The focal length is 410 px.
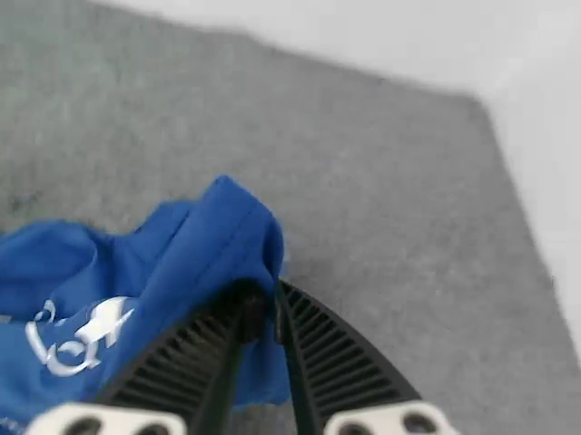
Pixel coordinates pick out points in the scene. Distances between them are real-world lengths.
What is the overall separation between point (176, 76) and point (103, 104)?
0.087 metres

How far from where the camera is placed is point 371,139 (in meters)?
0.514

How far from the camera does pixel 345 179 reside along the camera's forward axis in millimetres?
467

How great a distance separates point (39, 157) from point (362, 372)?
1.204ft

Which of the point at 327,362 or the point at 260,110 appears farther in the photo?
the point at 260,110

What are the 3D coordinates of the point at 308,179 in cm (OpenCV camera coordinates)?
(1.0, -4.2, 44.8)

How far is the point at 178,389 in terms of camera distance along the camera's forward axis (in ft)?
0.277

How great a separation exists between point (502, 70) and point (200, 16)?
434 millimetres

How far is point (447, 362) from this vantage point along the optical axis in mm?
400

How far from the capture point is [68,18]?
0.439 meters

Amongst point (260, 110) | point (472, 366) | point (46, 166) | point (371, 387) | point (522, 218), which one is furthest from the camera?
point (522, 218)

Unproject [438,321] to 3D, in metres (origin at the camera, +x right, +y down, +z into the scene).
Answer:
(0.143, 0.106, 0.419)

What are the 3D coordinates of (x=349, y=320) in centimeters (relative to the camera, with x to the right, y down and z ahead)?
(4.7, 9.7, 38.5)

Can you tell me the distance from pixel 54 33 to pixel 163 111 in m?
0.140

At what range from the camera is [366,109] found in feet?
1.769

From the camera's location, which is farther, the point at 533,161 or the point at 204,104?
the point at 533,161

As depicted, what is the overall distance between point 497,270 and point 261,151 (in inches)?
12.07

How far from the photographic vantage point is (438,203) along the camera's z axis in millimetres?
500

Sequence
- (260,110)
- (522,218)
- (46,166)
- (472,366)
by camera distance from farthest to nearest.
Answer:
(522,218) > (260,110) > (472,366) > (46,166)

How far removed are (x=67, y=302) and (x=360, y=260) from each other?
0.864ft

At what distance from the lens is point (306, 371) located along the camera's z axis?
93mm

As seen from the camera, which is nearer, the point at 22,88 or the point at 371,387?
the point at 371,387

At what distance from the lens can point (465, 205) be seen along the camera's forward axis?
0.515 meters
